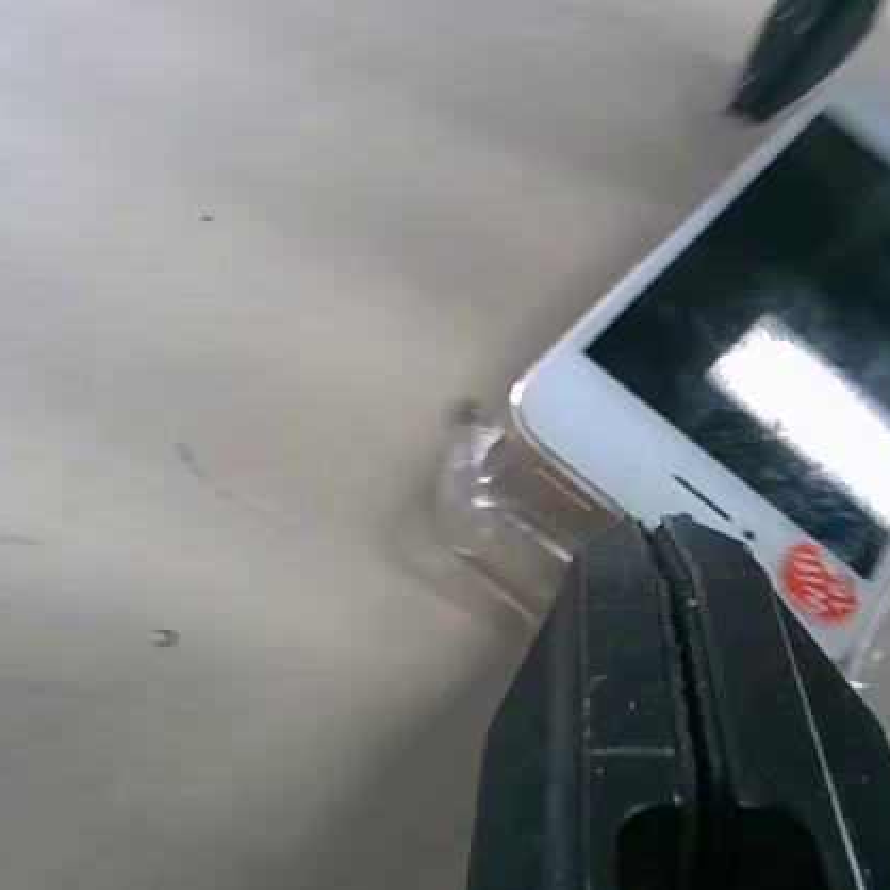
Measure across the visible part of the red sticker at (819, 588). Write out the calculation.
Physical size: about 1.1 cm
Edges: (787, 558), (849, 616)
Size in pixels = sqrt((849 - 787)^2 + (616 - 558)^2) = 85 px
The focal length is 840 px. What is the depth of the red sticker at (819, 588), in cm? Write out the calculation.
Distance from the camera = focal length * physical size / size in pixels = 840 * 1.1 / 85 = 10.9 cm
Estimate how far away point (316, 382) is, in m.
0.11
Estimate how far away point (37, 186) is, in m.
0.12
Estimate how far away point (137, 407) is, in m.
0.10
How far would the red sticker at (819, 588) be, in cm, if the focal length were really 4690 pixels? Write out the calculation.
Distance from the camera = focal length * physical size / size in pixels = 4690 * 1.1 / 85 = 60.7 cm
